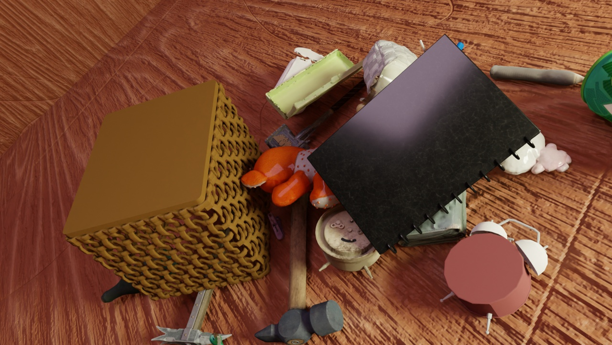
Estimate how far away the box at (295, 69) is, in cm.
93.4
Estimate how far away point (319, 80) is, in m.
0.81
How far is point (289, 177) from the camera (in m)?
0.63
